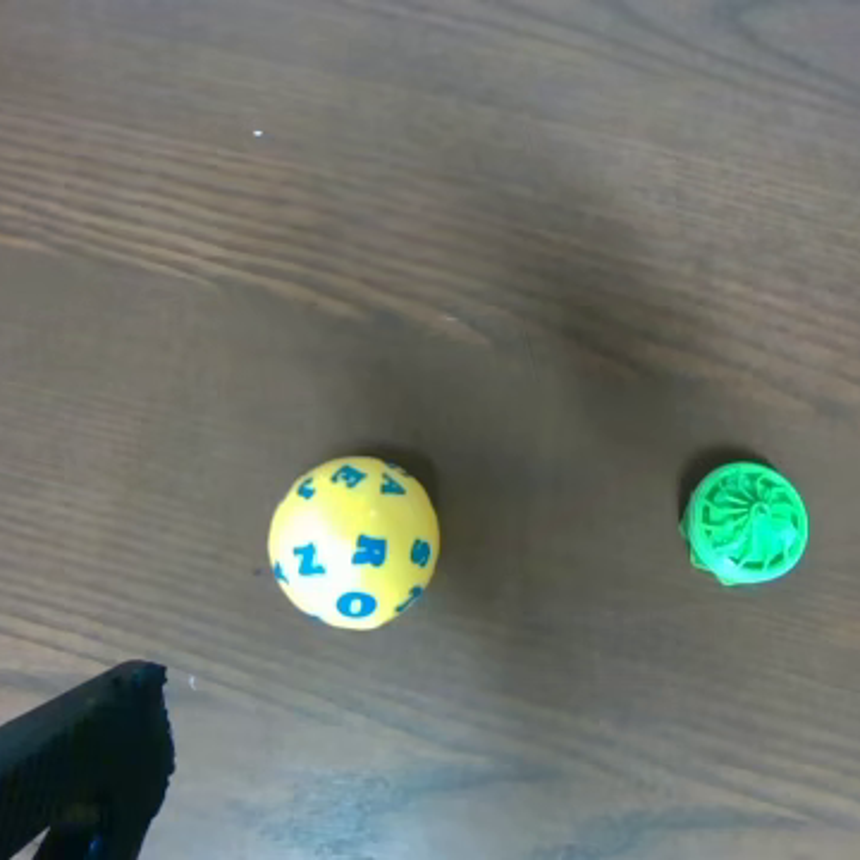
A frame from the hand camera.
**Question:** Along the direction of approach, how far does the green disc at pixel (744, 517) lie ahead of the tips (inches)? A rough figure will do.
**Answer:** Around 8 in to go.

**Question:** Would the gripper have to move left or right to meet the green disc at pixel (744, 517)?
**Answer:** The green disc at pixel (744, 517)? right.

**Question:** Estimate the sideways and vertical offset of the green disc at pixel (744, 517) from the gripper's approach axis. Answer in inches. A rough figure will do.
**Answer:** Shift 4 in to the right and 4 in down.

